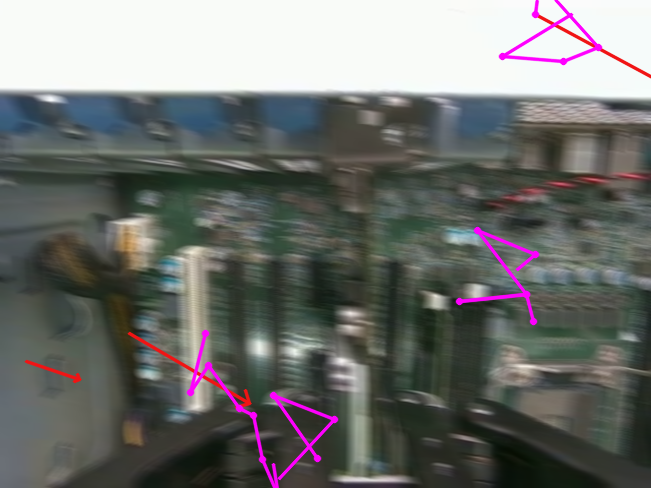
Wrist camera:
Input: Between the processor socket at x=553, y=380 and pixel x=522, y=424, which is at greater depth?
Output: The processor socket at x=553, y=380
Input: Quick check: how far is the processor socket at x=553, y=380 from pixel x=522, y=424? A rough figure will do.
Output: Approximately 6 inches
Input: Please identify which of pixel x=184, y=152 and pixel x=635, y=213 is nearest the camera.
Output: Pixel x=184, y=152
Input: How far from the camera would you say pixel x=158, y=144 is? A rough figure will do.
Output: Approximately 4 inches
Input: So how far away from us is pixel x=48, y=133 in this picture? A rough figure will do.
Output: Approximately 4 inches
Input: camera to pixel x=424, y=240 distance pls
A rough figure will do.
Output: Approximately 8 inches
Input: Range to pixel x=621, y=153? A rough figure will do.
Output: Approximately 7 inches
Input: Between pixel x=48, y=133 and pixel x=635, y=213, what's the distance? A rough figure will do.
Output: Approximately 10 inches
